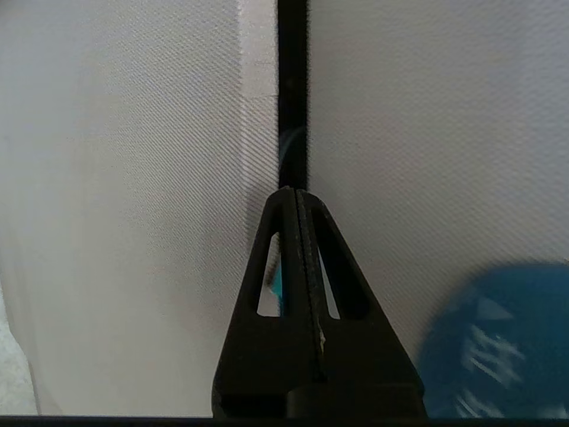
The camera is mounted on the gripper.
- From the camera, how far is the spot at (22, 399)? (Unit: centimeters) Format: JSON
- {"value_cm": 57.6}
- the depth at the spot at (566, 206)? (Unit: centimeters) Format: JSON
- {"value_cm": 7.3}
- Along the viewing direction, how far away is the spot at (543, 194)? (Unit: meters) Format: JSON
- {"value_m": 0.075}
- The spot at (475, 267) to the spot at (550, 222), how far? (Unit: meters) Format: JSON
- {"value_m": 0.018}
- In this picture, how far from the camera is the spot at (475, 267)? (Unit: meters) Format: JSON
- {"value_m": 0.089}
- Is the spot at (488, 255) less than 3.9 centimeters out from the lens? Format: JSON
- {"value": false}
